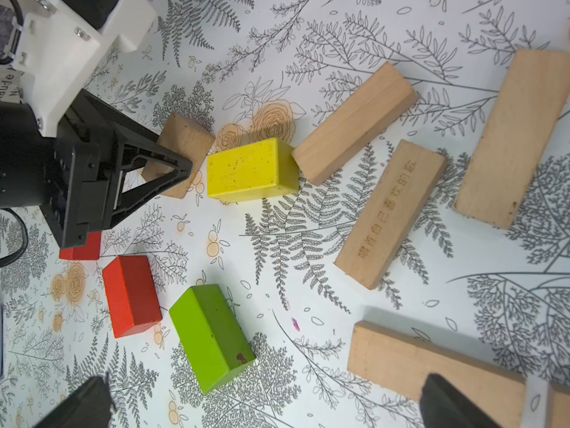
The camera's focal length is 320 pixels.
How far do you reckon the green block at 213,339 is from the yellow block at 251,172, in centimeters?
It's about 10.7 cm.
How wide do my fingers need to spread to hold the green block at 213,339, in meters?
0.040 m
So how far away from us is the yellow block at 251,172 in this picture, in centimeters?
That's 21.2 cm.
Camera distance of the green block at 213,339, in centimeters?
About 21.4 cm.
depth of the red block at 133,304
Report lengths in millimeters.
272 mm from the camera.
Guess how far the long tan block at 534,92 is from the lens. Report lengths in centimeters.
Somewhere near 14.5 cm.
